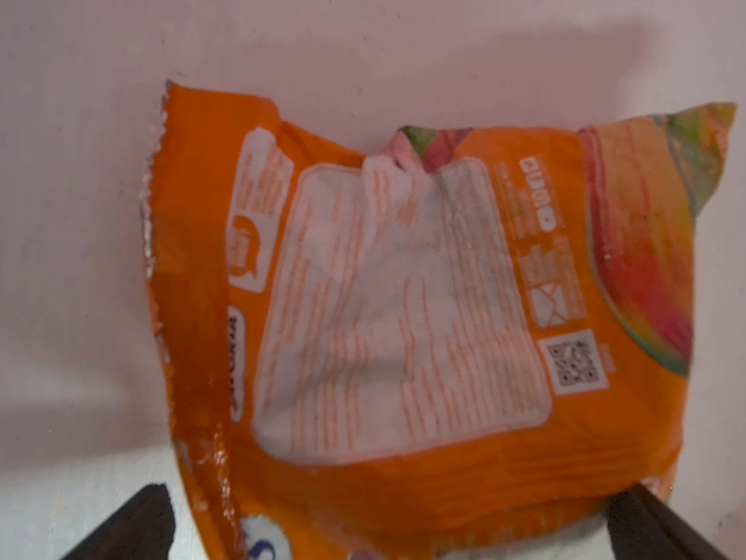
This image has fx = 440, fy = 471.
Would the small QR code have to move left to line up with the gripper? Yes.
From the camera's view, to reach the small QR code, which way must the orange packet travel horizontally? right
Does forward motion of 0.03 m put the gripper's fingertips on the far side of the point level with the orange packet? Yes.
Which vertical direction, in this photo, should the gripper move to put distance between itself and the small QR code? down
